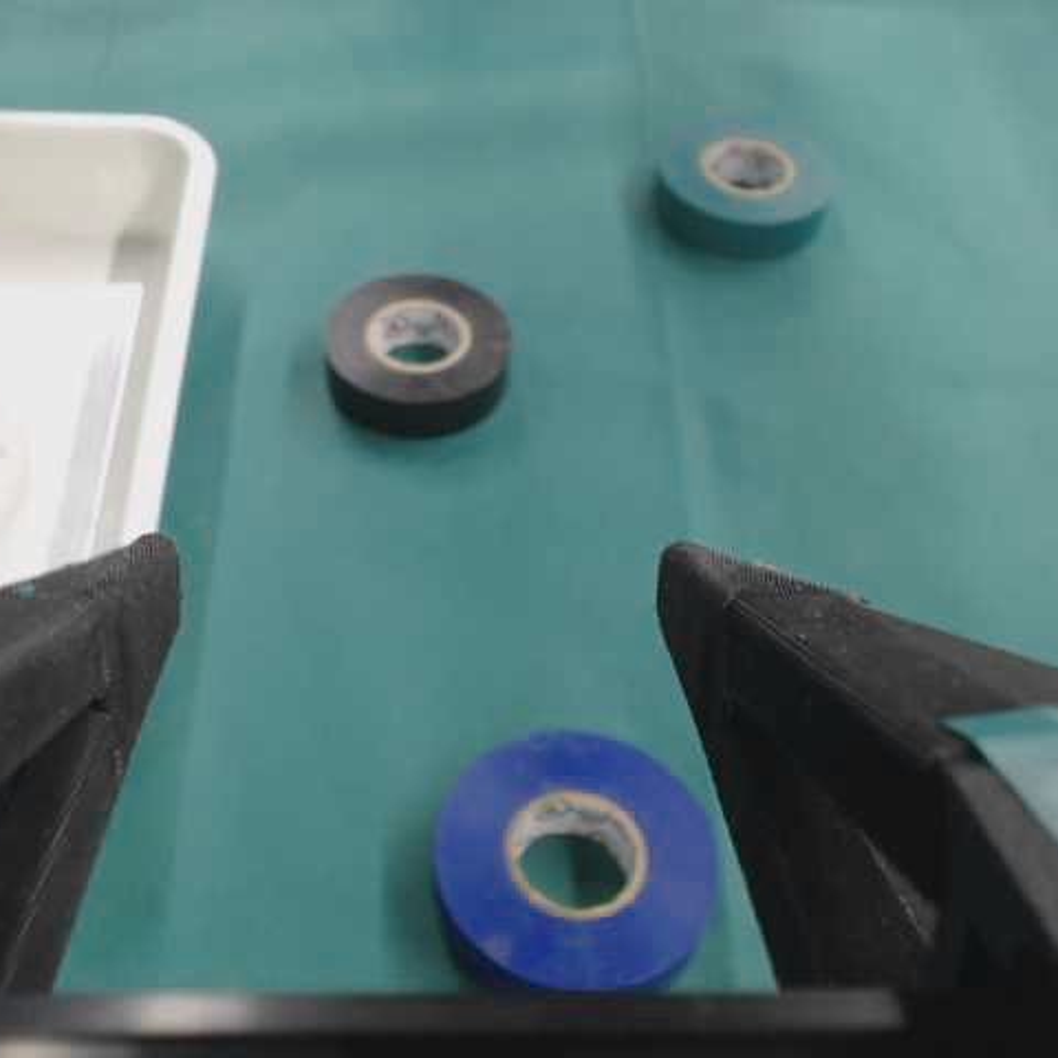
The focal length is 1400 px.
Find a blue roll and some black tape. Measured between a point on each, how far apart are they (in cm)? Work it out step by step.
Blue roll: at (563, 781), depth ≈ 38.3 cm
Black tape: at (419, 342), depth ≈ 52.1 cm
Offset across the image ≈ 14.2 cm
Depth offset = 52.1 - 38.3 = 13.8 cm
Total distance = √(offset across the image² + depth offset²) = √(14.2² + 13.8²) = 19.8 cm
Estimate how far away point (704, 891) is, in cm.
36.2
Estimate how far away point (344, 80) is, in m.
0.631
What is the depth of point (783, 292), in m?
0.546
